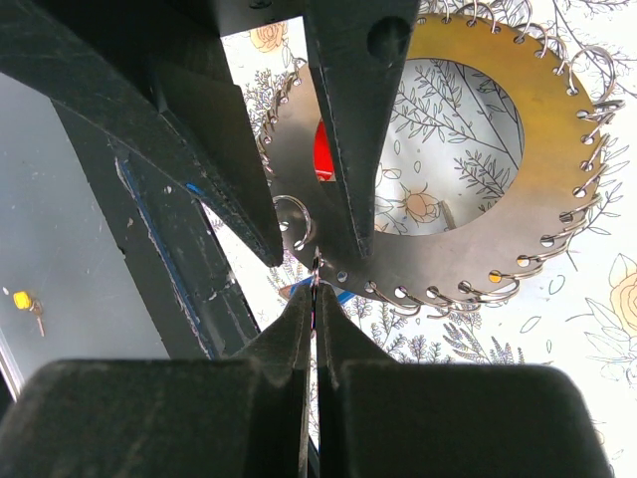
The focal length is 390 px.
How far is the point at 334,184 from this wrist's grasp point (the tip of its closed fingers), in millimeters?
48

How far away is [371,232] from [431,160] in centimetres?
10.1

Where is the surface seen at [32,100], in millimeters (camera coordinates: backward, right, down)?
(-394, -292, -146)

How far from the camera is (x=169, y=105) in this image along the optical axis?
7.9 cm

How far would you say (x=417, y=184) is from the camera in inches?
8.35

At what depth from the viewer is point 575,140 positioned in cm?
14.3

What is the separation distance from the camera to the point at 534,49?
15.4 centimetres

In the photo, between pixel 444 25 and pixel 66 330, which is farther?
pixel 66 330

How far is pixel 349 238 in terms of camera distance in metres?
0.156

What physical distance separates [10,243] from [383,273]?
1.801 ft

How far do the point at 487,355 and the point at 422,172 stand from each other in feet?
0.346

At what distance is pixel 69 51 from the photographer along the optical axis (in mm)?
64

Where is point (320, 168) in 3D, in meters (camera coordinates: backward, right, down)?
(-0.170, 0.001, -0.032)

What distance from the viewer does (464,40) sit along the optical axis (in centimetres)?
16.5

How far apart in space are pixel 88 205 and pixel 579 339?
413mm

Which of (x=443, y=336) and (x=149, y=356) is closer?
(x=443, y=336)

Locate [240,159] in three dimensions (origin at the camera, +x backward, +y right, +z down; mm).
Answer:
(-111, -22, -24)

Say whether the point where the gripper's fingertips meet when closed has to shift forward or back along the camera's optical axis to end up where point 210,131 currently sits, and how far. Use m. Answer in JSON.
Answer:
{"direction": "back", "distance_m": 0.054}

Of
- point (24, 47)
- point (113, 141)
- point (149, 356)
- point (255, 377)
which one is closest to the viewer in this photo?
point (255, 377)

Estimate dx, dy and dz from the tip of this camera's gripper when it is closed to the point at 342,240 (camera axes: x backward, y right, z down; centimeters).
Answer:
(-0.7, 1.1, -2.0)

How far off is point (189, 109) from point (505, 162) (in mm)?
156

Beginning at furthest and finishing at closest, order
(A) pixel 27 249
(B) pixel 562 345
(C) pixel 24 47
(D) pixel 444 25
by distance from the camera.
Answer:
(A) pixel 27 249 > (B) pixel 562 345 > (D) pixel 444 25 > (C) pixel 24 47

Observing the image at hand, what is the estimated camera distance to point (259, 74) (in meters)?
0.247

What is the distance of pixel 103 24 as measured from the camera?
0.063 metres

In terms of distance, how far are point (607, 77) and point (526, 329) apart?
4.74 inches

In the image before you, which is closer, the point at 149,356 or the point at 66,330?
the point at 149,356

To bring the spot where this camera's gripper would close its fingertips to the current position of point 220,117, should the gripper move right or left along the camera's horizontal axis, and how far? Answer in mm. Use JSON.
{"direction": "left", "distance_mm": 24}
